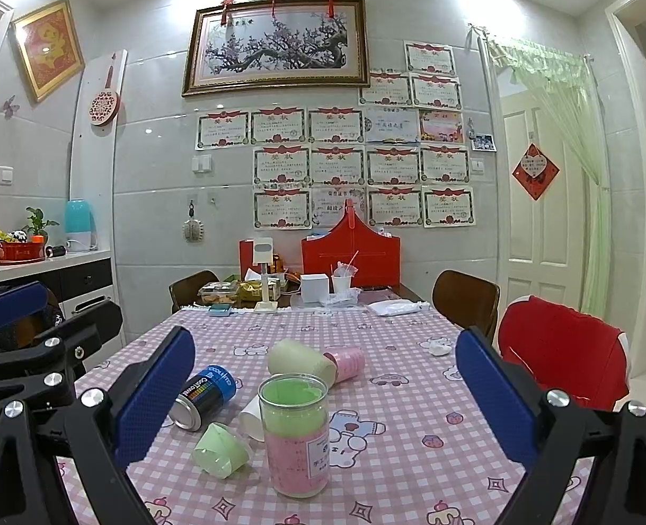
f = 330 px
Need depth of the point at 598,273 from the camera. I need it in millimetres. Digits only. 1585
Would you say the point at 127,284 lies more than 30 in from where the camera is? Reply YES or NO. YES
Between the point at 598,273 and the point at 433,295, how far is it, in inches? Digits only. 55.0
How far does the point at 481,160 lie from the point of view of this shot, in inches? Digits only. 58.9
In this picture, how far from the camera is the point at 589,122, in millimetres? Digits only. 1445
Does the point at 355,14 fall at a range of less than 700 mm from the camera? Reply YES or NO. NO
